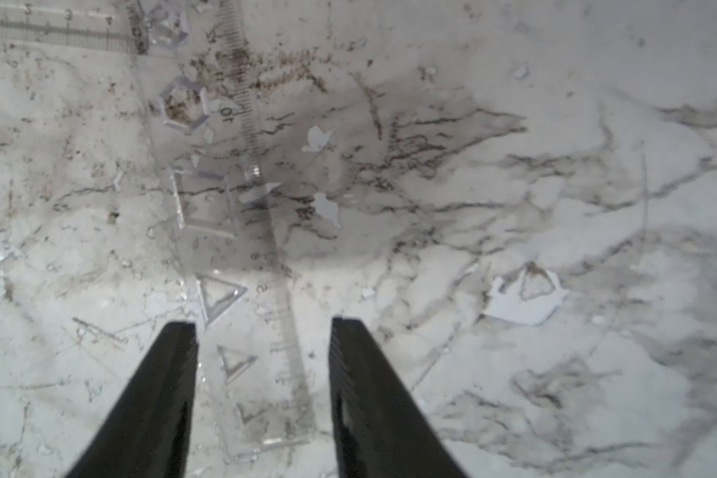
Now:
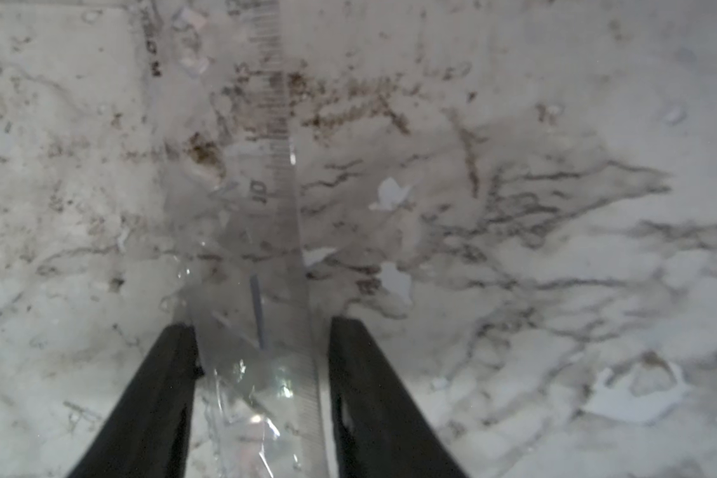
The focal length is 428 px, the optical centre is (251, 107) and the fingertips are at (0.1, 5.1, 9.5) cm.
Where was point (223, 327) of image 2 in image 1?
[199, 250]
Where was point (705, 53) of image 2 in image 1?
[536, 26]
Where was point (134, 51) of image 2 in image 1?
[124, 37]
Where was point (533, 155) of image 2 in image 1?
[420, 105]
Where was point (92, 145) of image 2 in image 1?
[94, 107]
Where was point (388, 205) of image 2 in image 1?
[315, 148]
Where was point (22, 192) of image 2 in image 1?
[42, 145]
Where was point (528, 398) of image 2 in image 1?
[439, 305]
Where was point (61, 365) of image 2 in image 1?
[71, 286]
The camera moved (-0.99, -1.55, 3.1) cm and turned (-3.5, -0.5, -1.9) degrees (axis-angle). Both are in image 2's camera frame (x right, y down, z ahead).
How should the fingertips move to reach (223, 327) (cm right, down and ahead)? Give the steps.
In image 1: (199, 250)
Lens distortion: small
Without the rotation = (199, 250) rotated by (3.5, 0.5, 1.9) degrees = (199, 220)
Parallax in y = 220 - 327 = -107 px
Pixels from centre = 220 - 107 = 113 px
Depth = (focal length · move down - pixels from centre · move ahead) / parallax = (428 · (-1.55) - 113 · 3.1) / (-107) = (-663.4 - 350.3) / (-107) = -1013.7 / (-107) = 9.5 cm
Right of the camera ≈ -0.6 cm
Down from the camera ≈ 4.6 cm
Offset = (right, down, depth) - fingertips = (-0.6, 4.6, 9.5) - (0.1, 5.1, 9.5) = (-0.7, -0.5, 0.0) cm
Is that point where the fingertips would close? yes
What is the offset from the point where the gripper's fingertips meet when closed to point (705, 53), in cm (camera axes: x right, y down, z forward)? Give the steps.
In image 1: (536, 26)
Lens distortion: small
Without the rotation = (536, 26) rotated by (3.5, 0.5, 1.9) degrees = (548, 8)
Parallax in x = 548 - 705 = -157 px
Pixels from centre = 548 - 251 = 297 px
Depth = (focal length · move right - pixels from centre · move ahead) / parallax = (428 · (-0.99) - 297 · 3.1) / (-157) = (-423.72 - 920.7) / (-157) = -1344.42 / (-157) = 8.6 cm
Right of the camera = (x - centre x) · depth / focal length = (705 - 251) · 8.6 / 428 = 9.1 cm
Down from the camera = (y - centre y) · depth / focal length = (53 - 107) · 8.6 / 428 = -1.1 cm
Offset = (right, down, depth) - fingertips = (9.1, -1.1, 8.6) - (0.1, 5.1, 9.5) = (9.0, -6.2, -0.9) cm
Is that point where the fingertips would close? no
